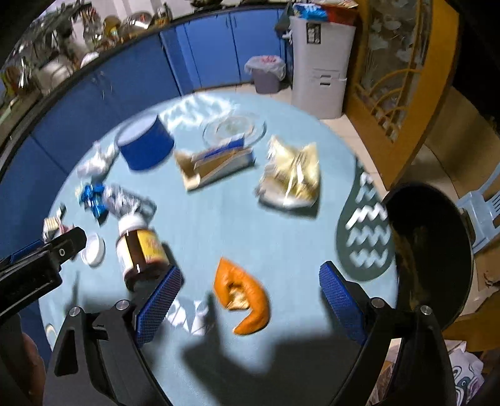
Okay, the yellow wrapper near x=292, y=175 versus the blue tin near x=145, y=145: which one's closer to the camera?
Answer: yellow wrapper
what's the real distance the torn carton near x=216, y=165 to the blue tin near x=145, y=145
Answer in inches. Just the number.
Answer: 4.0
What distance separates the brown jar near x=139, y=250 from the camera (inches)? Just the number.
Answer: 5.1
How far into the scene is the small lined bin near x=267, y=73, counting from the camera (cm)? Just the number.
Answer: 117.1
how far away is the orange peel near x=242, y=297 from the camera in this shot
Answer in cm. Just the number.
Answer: 13.6
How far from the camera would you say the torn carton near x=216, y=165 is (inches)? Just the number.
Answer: 7.5
